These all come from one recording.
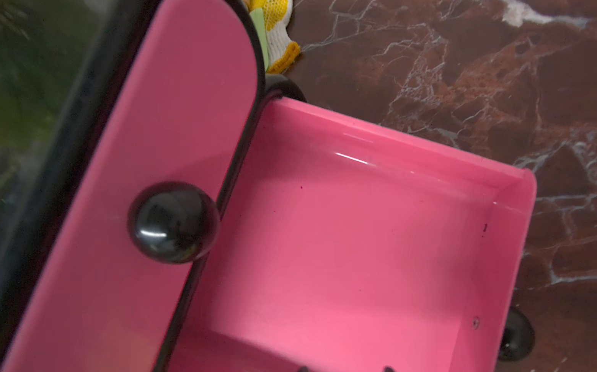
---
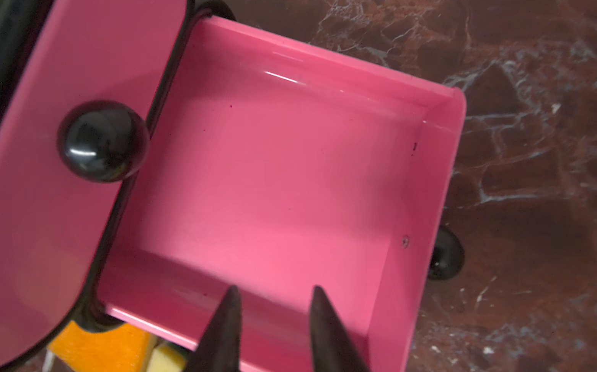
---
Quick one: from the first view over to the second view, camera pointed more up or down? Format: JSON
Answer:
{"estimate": "down"}
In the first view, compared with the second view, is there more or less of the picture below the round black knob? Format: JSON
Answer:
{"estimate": "less"}
